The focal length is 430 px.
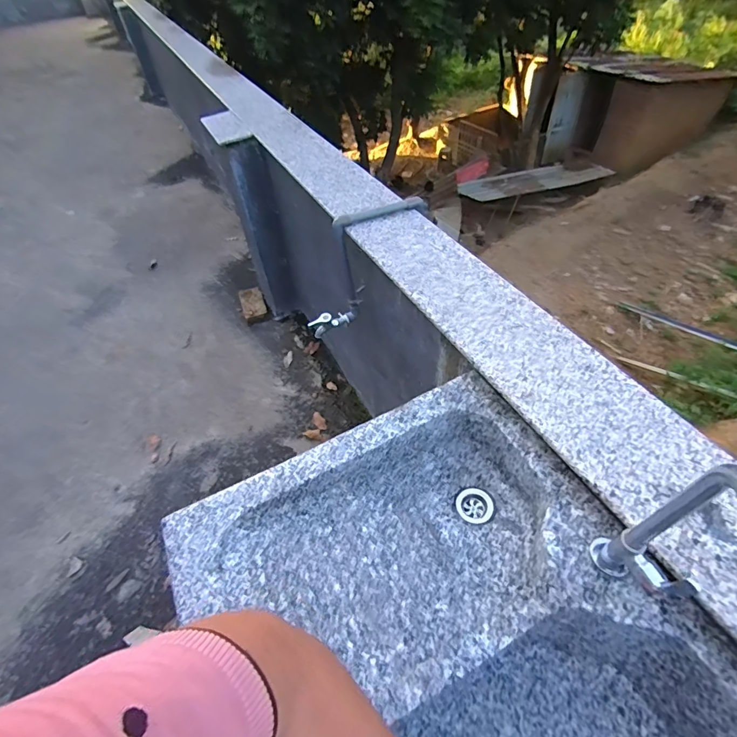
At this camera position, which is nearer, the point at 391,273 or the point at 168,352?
the point at 391,273

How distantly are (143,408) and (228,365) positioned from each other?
0.335 meters

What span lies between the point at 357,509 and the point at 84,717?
0.473 metres

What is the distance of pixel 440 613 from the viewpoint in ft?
1.753

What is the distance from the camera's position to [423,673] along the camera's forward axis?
46.7 cm

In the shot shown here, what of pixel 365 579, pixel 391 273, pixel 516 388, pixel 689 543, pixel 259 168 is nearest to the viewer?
pixel 689 543

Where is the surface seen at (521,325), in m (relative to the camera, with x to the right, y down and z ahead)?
(0.251, -0.070, 0.698)

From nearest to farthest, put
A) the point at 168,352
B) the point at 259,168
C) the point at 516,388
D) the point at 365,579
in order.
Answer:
the point at 365,579 < the point at 516,388 < the point at 259,168 < the point at 168,352

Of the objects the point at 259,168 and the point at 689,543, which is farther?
the point at 259,168

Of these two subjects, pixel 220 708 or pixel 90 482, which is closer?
pixel 220 708

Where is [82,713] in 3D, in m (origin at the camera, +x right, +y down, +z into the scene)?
(-0.111, 0.134, 0.166)

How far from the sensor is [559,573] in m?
0.495

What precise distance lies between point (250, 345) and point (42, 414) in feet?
2.458

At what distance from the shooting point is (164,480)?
1.379 metres

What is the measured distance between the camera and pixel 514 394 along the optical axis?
2.007 ft

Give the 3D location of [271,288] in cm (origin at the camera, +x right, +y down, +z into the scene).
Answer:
(-39.6, -32.4, 173.5)

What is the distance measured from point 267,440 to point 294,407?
149mm

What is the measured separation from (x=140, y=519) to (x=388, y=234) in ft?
3.684

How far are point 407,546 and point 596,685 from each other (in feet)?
1.009

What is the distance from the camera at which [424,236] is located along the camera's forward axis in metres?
0.888

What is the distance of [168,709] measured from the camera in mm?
188

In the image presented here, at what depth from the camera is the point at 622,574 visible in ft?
1.597

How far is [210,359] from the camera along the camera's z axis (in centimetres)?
167.1
